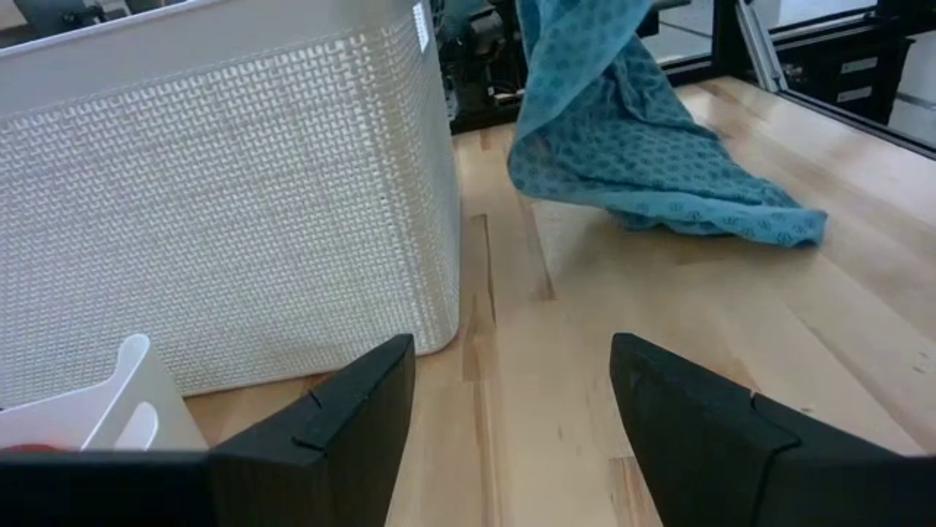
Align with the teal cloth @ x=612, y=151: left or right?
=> right
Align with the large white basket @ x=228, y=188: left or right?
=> left
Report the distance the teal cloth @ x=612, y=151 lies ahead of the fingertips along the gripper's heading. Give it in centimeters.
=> 30.6
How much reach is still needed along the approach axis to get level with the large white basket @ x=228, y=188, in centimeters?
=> 15.4
